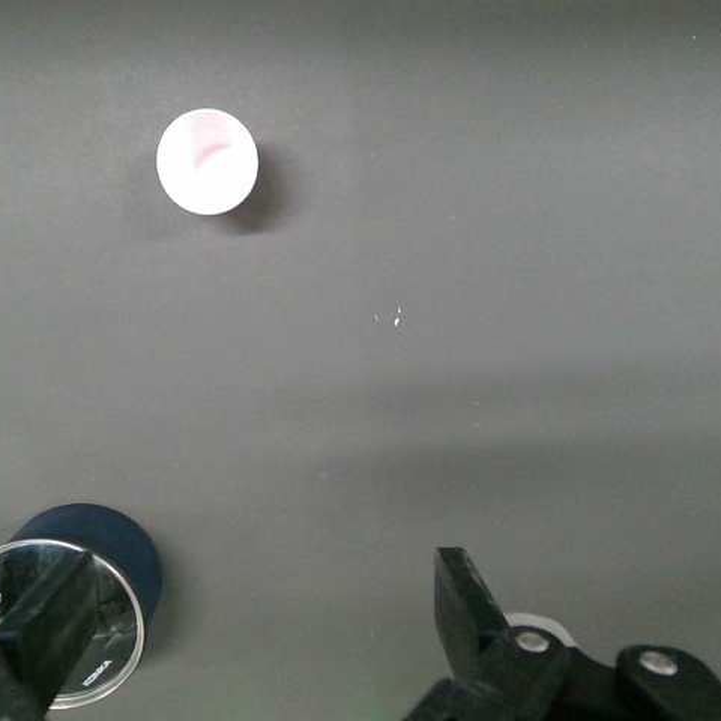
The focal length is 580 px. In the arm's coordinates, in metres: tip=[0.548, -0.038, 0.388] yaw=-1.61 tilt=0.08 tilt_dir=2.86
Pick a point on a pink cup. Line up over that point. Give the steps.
Pink cup: pixel (208, 161)
Spot straight below the gripper: (301, 363)
Error right in the picture ≈ -0.066 m
Error up in the picture ≈ 0.172 m
Picture right, in the arm's axes = (cos(yaw), sin(yaw)) = (cos(-1.61), sin(-1.61)) = (-0.039, -0.999)
Picture up, in the arm's axes = (-sin(yaw), cos(yaw)) = (0.999, -0.039)
Move = error right × picture right + error up × picture up = -0.066 × (-0.039, -0.999) + 0.172 × (0.999, -0.039) = (0.174, 0.059) m
Target = tip + move = (0.548, -0.038) + (0.174, 0.059) = (0.722, 0.021) m
Length of the move = √(0.174² + 0.059²) = 0.184 m
Already lined up (within 0.02 m)? 0.184 ≥ 0.02, so no
